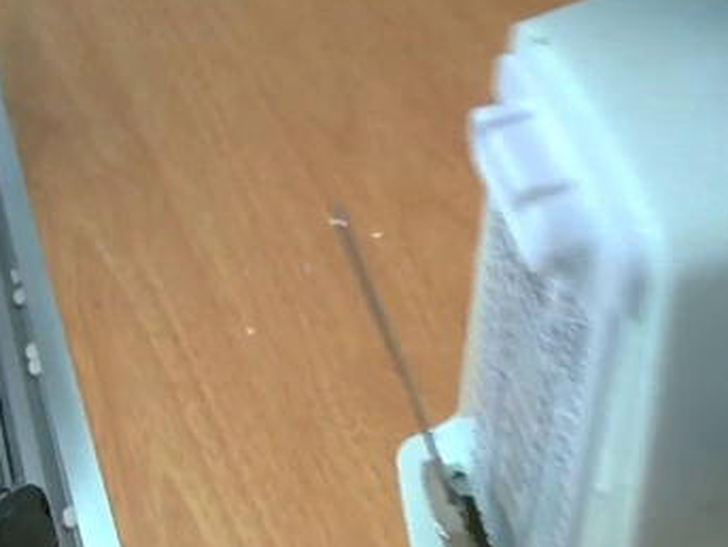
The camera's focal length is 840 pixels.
Query: The point at (71, 389) from the point at (1, 378), distance? Give it in cm. Format: JSON
Result: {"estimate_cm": 3.3}
Query: Please identify which of the point at (572, 333) and the point at (446, 174) is nearest the camera. Format: JSON
Result: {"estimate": "point at (572, 333)"}
Query: Check the photo: how much farther is the point at (139, 113) than the point at (1, 378)? Give it in cm. Format: JSON
Result: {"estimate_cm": 7.0}
